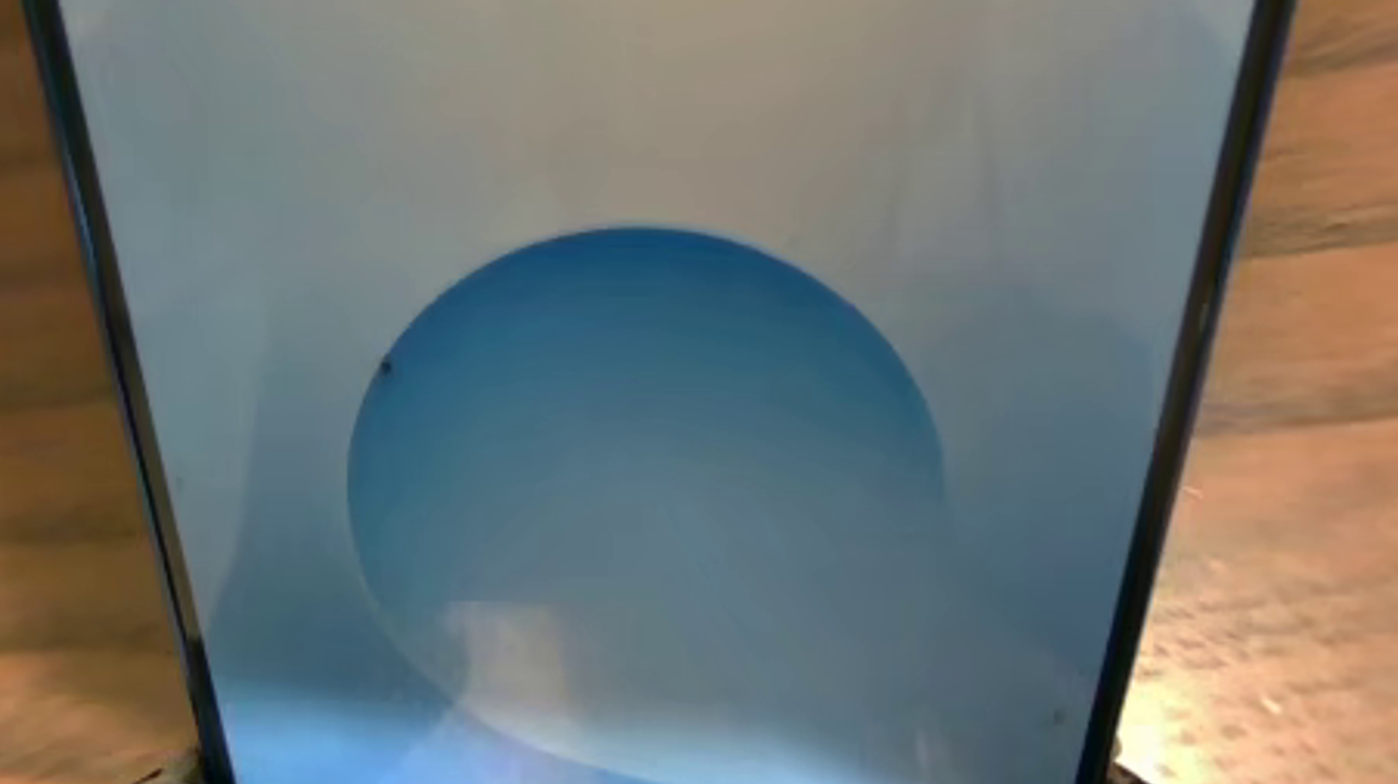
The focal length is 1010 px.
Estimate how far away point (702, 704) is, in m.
0.084
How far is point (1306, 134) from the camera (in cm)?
7.4
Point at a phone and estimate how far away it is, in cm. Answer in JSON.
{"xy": [661, 233], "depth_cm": 7.0}
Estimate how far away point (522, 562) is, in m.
0.080
